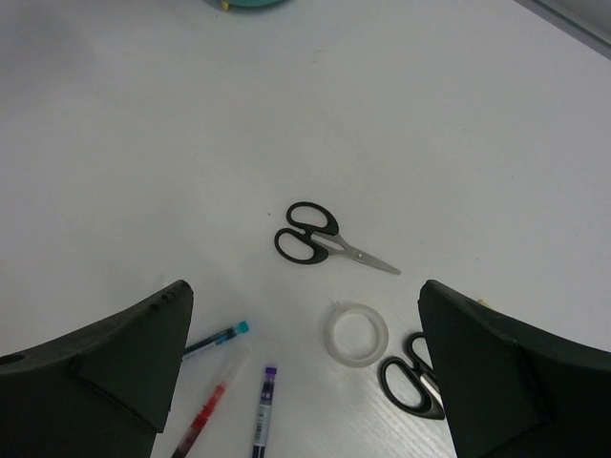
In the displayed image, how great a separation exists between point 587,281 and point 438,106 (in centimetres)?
21.7

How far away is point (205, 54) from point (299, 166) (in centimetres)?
18.0

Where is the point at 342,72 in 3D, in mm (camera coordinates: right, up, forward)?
(35, 173, 409)

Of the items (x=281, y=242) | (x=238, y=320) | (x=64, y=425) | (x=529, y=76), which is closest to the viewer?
(x=64, y=425)

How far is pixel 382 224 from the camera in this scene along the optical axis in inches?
13.75

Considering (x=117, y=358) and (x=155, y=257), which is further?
(x=155, y=257)

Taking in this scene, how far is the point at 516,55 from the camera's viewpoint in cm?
41.3

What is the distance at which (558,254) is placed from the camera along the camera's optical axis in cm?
33.7

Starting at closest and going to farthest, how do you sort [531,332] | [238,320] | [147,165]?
1. [531,332]
2. [238,320]
3. [147,165]

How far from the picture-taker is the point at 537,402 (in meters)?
0.073

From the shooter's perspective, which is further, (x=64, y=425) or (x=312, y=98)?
(x=312, y=98)

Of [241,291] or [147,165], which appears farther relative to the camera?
[147,165]

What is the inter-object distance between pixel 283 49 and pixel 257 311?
29.2cm

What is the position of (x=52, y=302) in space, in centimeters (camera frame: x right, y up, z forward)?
(-22.9, -6.3, 33.1)

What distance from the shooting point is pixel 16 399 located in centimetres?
6.0

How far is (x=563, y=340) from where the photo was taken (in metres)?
0.085

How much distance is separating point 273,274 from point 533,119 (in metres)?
0.309

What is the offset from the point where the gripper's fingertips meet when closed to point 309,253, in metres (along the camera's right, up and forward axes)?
(0.002, 0.004, 0.192)

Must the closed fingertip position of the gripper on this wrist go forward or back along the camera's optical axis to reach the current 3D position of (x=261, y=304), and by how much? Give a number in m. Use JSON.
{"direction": "forward", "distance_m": 0.178}

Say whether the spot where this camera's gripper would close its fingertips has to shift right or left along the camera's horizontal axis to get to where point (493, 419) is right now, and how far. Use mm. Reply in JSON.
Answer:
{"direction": "right", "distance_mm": 46}

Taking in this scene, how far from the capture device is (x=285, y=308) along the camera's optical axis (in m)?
0.325

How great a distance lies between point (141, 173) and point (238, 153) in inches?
3.85

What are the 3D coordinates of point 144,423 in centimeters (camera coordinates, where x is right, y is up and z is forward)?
(-4.7, -5.4, 10.4)

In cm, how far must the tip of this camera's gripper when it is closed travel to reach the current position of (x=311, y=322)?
18.1

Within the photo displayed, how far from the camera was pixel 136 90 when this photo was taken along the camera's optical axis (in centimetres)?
40.6

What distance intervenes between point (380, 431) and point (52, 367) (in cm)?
27.8

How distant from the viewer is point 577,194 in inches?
14.00
